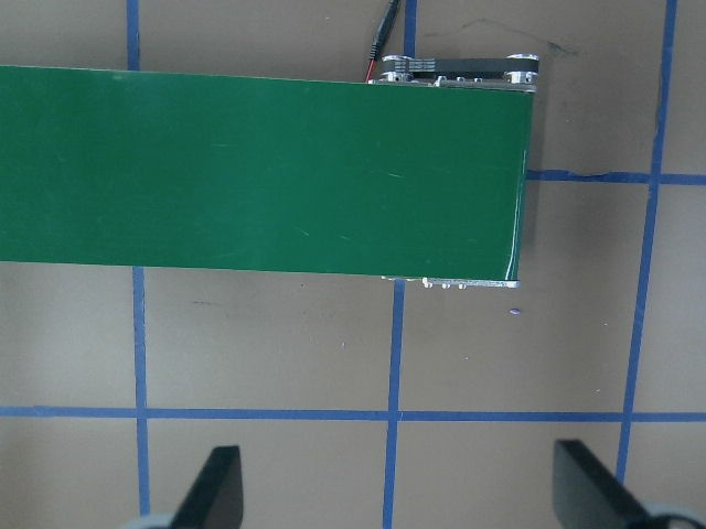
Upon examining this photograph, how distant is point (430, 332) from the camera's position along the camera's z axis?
1.627ft

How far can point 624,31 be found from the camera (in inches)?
18.18

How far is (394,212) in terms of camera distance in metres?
0.408

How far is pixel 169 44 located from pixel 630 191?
1.453 feet

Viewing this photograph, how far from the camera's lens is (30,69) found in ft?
1.251

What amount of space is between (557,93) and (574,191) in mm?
92

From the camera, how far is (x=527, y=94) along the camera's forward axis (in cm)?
39.8

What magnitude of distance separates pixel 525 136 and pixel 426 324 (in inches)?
7.70

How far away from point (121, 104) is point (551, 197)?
0.378 m

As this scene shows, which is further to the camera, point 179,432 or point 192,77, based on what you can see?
point 179,432

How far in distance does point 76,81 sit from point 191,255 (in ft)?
0.509

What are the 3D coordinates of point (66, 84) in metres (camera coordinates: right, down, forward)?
(-0.220, -0.136, 0.384)

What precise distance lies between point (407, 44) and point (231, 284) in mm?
272

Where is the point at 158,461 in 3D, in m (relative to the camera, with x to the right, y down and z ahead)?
(-0.197, 0.196, 0.504)

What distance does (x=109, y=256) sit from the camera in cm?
40.3

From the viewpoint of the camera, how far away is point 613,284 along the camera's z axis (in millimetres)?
497

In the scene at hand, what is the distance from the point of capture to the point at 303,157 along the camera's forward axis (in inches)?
15.69

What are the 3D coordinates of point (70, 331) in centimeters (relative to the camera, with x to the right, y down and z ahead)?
(-27.1, 6.4, 48.0)

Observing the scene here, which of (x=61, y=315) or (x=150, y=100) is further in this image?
(x=61, y=315)

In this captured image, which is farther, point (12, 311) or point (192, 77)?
point (12, 311)

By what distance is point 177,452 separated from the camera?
50.3cm
